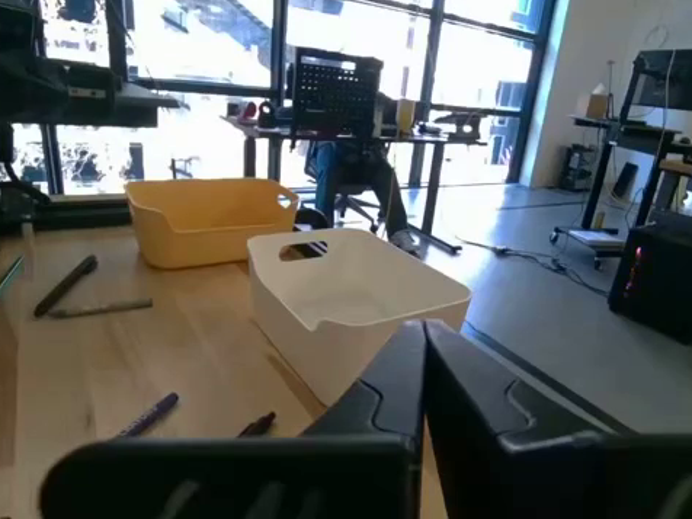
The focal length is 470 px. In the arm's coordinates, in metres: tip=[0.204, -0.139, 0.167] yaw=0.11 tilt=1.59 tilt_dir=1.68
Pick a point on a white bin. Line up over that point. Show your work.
White bin: pixel (336, 300)
Spot straight below the gripper: below the picture
Offset right in the picture ~ -0.041 m
Offset up in the picture ~ 0.379 m
Picture right, in the arm's axes = (cos(yaw), sin(yaw)) = (cos(0.11), sin(0.11)) = (0.994, 0.110)
Picture up, in the arm's axes = (-sin(yaw), cos(yaw)) = (-0.110, 0.994)
Move = offset right * picture right + offset up * picture up = -0.041 * (0.994, 0.110) + 0.379 * (-0.110, 0.994) = (-0.082, 0.372) m
Target = tip + move = (0.204, -0.139) + (-0.082, 0.372) = (0.122, 0.233) m
Length of the move = sqrt((-0.082)**2 + 0.372**2) = 0.381 m
Lined up before the move (within 0.02 m)? 0.381 >= 0.02, so no
